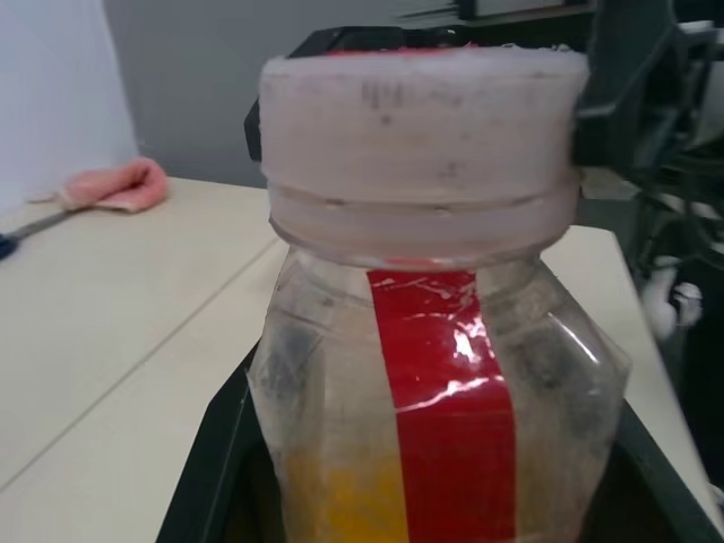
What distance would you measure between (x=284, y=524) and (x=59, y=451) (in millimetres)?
278

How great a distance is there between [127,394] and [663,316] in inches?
34.90

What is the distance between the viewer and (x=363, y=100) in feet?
0.194

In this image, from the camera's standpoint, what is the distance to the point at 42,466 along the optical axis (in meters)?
0.258

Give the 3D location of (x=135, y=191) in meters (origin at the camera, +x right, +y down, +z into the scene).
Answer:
(-0.311, -0.112, 0.596)

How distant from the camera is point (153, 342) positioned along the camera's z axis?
352 mm

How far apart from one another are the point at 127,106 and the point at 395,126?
80.4cm

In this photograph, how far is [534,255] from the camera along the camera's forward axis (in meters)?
0.067

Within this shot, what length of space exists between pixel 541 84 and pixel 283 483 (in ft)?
0.203

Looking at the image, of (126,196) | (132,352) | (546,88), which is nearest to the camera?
(546,88)

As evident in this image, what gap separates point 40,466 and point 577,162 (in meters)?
0.323

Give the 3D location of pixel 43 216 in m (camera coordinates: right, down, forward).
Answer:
(-0.411, -0.074, 0.558)

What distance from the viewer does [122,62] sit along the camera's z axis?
2.256 ft

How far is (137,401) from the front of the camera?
0.988ft

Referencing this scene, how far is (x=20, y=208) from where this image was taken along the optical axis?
1.893 feet

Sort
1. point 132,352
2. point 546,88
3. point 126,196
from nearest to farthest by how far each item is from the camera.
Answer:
point 546,88, point 132,352, point 126,196

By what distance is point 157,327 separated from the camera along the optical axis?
1.205 ft

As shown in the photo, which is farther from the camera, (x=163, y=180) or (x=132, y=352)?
(x=163, y=180)

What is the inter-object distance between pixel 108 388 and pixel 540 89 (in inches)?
13.46

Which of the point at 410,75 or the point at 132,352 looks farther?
the point at 132,352

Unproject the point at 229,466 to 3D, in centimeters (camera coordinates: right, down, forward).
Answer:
(-1.8, 2.6, 5.9)

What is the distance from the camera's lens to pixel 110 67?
0.679 meters
